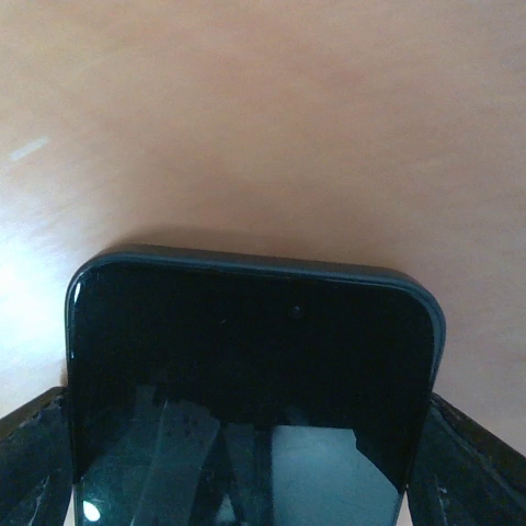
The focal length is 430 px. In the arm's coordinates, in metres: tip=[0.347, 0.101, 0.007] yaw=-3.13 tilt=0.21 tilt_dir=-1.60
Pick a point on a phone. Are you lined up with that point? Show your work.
Phone: pixel (249, 389)
Spot straight below the gripper: (244, 407)
Error right in the image ≈ 0.001 m
Error up in the image ≈ 0.012 m
Image right, in the arm's axes = (cos(yaw), sin(yaw)) = (cos(-3.13), sin(-3.13)) = (-1.000, -0.012)
Image up, in the arm's axes = (-sin(yaw), cos(yaw)) = (0.012, -1.000)
Move = error right × image right + error up × image up = 0.001 × (-1.000, -0.012) + 0.012 × (0.012, -1.000) = (-0.001, -0.012) m
Target = tip + move = (0.347, 0.101) + (-0.001, -0.012) = (0.346, 0.089) m
Distance to move = √((-0.001)² + (-0.012)²) = 0.012 m
Lined up (within 0.02 m)? 0.012 < 0.02, so yes
